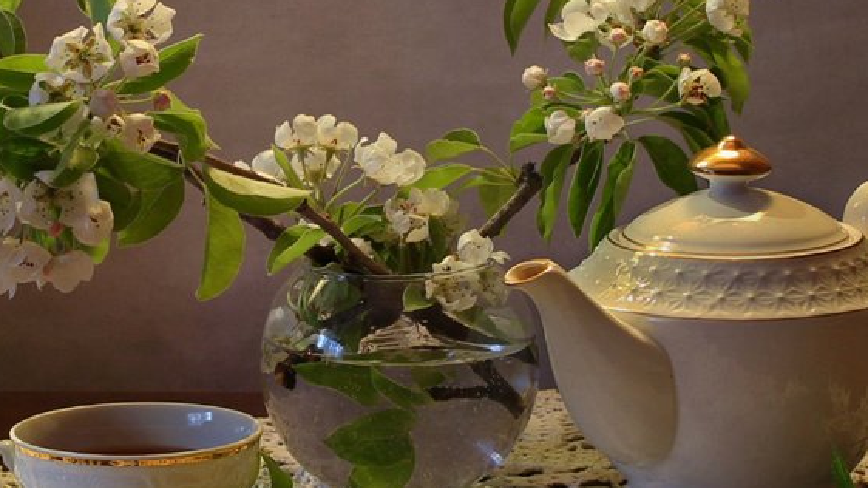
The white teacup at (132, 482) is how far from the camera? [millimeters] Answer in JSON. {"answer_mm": 1019}
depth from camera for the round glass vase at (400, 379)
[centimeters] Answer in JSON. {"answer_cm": 112.0}
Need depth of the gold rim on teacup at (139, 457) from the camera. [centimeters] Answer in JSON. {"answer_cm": 102.1}
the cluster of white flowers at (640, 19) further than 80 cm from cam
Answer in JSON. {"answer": true}
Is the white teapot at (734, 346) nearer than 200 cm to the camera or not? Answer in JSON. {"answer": true}
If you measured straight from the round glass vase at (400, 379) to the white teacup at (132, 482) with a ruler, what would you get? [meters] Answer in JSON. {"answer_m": 0.151}
